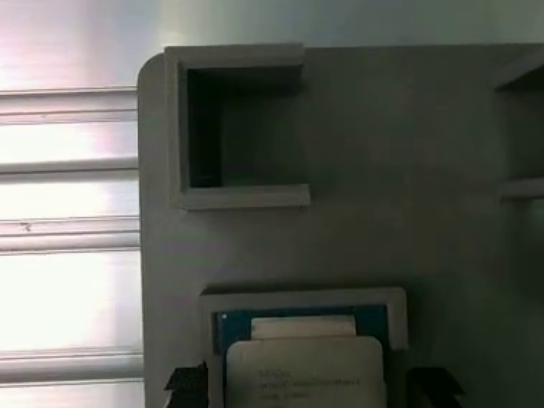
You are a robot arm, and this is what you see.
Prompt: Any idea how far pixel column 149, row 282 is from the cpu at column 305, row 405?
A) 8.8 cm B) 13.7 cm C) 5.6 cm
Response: C

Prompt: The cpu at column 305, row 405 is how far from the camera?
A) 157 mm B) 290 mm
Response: A

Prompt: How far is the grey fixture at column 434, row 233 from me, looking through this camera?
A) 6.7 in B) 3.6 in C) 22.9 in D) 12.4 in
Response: A

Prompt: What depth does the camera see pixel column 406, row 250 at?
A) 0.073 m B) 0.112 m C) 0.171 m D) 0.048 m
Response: C

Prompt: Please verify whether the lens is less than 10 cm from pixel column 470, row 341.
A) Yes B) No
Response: B

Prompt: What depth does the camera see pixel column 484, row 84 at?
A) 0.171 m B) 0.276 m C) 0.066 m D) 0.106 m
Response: A

